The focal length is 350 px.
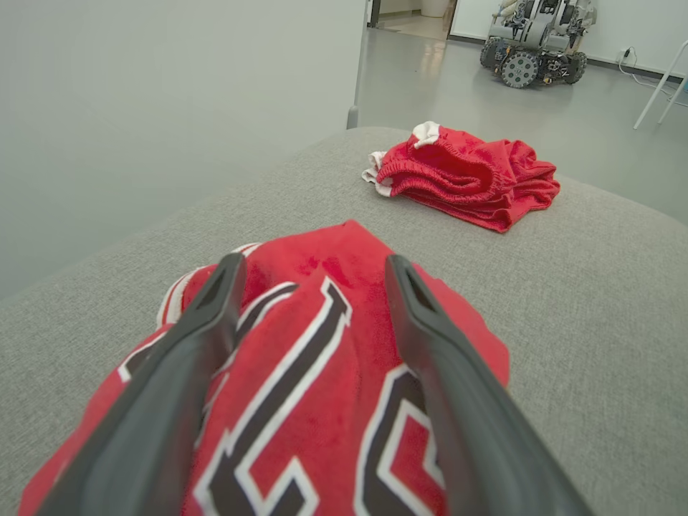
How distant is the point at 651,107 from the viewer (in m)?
2.51

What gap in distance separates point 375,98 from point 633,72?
7.833 ft

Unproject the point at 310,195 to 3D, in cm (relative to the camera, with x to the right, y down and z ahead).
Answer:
(-3.3, -6.3, 34.8)

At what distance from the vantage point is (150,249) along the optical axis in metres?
0.27

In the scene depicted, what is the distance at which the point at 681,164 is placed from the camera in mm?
1836

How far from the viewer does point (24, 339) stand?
0.19m

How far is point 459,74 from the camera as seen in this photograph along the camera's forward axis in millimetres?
2787

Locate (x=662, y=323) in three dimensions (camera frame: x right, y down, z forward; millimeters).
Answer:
(229, 47, 270)

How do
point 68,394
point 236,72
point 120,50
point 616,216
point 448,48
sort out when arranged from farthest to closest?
point 448,48 > point 236,72 > point 120,50 > point 616,216 > point 68,394

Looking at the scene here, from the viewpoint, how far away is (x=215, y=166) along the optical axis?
2.175ft

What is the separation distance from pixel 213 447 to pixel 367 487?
0.03 meters

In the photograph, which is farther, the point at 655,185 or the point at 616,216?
the point at 655,185

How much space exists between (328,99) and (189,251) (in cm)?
73.2

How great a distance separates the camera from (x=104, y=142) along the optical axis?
46.9cm

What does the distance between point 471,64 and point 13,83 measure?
11.403 feet

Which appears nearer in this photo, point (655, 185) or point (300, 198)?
point (300, 198)

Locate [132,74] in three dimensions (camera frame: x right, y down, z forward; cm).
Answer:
(-30.5, -26.8, 46.1)

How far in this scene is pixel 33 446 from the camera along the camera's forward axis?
0.15 meters

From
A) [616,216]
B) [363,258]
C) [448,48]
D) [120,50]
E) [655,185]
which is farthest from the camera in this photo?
[448,48]

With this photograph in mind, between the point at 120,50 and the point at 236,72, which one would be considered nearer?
the point at 120,50

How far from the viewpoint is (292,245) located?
11.7 cm

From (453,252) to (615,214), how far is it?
22.6cm

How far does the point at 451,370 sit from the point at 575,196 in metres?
0.43
